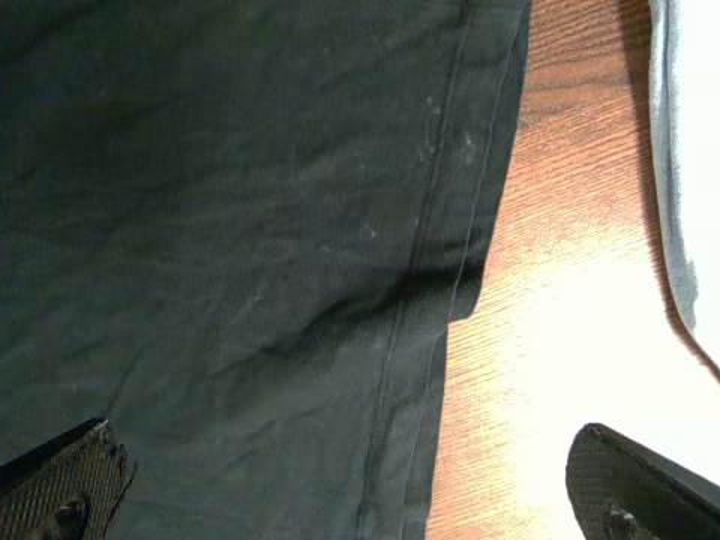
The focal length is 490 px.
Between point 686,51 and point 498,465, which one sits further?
point 498,465

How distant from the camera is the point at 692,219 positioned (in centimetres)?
22.6

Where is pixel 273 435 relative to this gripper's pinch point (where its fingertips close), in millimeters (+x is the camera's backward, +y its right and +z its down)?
(-152, -41, 50)

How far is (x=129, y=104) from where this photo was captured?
0.718ft

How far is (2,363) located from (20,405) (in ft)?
0.077

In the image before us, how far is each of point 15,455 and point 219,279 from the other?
14.5 cm

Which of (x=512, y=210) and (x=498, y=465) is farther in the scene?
(x=498, y=465)

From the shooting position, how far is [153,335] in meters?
0.237

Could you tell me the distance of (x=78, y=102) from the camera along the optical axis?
21.8 cm

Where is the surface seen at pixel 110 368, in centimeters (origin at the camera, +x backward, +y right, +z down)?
(-23.9, -12.5, 4.9)

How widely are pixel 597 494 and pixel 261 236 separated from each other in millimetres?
178

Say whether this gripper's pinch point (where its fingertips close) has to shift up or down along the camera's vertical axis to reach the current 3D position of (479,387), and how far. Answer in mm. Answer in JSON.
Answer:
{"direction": "down", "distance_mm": 25}

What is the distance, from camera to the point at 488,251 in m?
0.235

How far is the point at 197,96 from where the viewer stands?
21.9cm

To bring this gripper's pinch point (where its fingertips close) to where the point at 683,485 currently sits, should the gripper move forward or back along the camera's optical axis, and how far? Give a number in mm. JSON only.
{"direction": "back", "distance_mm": 27}

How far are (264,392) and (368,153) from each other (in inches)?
5.01

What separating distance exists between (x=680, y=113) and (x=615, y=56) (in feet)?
0.124

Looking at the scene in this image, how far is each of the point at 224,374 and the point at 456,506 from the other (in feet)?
0.461

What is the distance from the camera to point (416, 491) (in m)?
0.255

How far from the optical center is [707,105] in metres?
0.215

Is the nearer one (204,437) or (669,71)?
(669,71)

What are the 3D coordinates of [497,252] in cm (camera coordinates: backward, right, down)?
(-23.6, 6.6, -0.8)

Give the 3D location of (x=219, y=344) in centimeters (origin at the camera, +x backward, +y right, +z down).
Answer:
(-23.8, -6.9, 3.7)

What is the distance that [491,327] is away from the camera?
0.242 meters

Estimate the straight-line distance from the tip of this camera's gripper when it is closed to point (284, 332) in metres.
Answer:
0.147
